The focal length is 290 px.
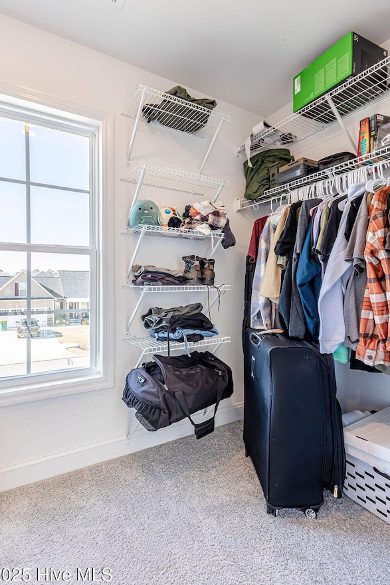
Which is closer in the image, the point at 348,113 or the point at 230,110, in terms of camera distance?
the point at 348,113

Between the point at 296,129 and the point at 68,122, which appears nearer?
the point at 68,122

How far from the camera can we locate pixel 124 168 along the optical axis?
6.01 ft

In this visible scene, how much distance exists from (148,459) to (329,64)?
2572 mm

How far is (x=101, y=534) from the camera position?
127 cm

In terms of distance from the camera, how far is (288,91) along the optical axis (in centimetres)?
210

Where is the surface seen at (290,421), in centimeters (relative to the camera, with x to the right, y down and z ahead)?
(44, 60, 136)

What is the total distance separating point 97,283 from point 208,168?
3.98ft

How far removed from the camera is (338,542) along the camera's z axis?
1.25m

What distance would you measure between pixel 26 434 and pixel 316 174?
2260 millimetres

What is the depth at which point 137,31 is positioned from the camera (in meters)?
1.57

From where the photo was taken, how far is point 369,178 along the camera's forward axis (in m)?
1.64

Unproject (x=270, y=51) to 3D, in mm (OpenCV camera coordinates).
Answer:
(457, -1473, 1715)

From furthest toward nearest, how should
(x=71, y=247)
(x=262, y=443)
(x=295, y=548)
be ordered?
(x=71, y=247) > (x=262, y=443) > (x=295, y=548)

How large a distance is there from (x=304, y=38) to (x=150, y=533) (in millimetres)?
2684

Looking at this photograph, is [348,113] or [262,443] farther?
[348,113]

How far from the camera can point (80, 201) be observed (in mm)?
1811

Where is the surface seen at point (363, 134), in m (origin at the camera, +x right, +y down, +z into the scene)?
(0.94, -0.88, 1.59)

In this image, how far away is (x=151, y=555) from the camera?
1186 mm

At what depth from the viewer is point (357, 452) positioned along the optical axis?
1.44 m

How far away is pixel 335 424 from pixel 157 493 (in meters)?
0.98

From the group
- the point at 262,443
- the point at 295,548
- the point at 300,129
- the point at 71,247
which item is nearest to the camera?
the point at 295,548

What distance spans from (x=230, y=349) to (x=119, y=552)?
1.42m
